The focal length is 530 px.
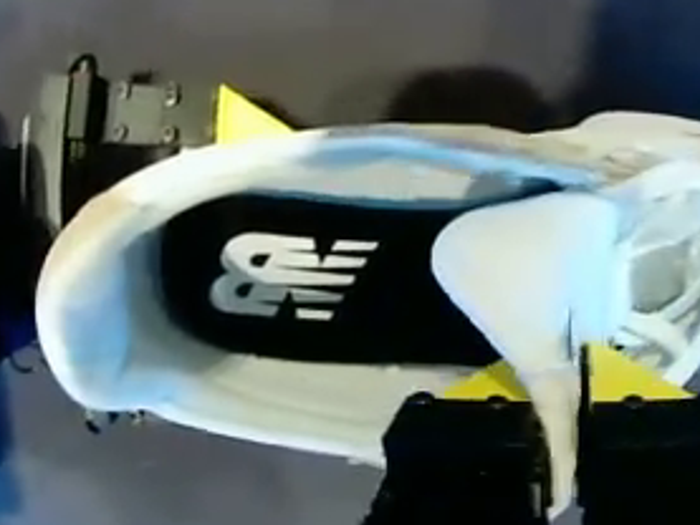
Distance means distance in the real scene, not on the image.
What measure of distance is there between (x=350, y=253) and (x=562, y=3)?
135mm

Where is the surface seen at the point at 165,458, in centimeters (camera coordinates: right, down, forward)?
(-10.7, 10.5, 26.3)

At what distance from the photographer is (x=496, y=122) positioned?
204 millimetres

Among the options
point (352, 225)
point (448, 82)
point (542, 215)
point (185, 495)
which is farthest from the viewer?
point (185, 495)

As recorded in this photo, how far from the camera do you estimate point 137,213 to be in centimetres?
13.3

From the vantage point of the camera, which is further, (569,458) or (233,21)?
(233,21)

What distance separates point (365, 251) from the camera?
0.183 metres

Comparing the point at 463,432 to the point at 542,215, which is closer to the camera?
the point at 463,432

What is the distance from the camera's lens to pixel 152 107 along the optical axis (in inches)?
6.91

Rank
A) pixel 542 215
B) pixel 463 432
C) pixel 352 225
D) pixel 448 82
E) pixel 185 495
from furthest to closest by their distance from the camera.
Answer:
pixel 185 495 → pixel 448 82 → pixel 352 225 → pixel 542 215 → pixel 463 432

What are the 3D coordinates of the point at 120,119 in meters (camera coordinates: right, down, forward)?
(-0.087, -0.044, 0.177)

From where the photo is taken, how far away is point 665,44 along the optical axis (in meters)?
0.186

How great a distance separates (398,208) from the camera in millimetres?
177

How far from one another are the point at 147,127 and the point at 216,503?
0.633 ft

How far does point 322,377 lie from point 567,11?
17.5 centimetres

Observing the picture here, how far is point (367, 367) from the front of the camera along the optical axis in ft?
0.624

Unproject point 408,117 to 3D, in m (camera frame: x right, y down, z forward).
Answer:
(0.023, -0.058, 0.210)

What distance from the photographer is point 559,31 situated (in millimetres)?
193

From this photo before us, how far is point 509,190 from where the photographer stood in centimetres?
13.1

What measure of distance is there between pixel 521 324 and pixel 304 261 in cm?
9.4

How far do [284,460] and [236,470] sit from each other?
2.9 cm

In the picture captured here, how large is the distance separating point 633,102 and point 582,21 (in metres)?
0.042

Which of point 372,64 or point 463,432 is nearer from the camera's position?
point 463,432
